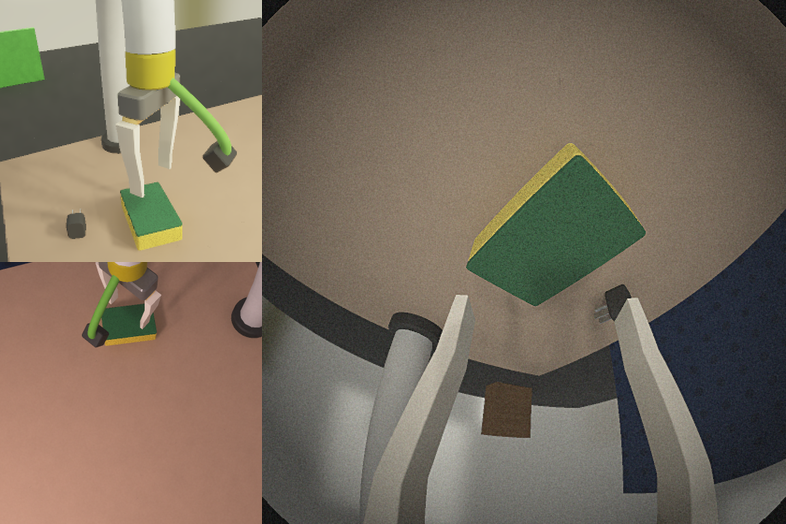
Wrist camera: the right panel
Compute the depth of pixel x=618, y=131 in camera coordinates.
Its depth is about 112 millimetres.

I'd like the distance from the camera to pixel x=380, y=116.
That's 103 millimetres.

For this image, determine the depth of the sponge at pixel x=554, y=231.
The sponge at pixel x=554, y=231 sits about 128 millimetres away.

What is the distance between pixel x=383, y=93 and the sponge at pixel x=554, y=231, measured point to point?
Roughly 148 millimetres in a straight line.

Between the plug at pixel x=614, y=303 and pixel x=383, y=93, which is further from where the shot was taken?
The plug at pixel x=614, y=303 lies farther out.

Which has the lower depth value, pixel x=302, y=253 or pixel x=756, y=212?
Pixel x=756, y=212, it seems.

How far is pixel x=498, y=171 from where the picture was taken?
Around 137 millimetres.

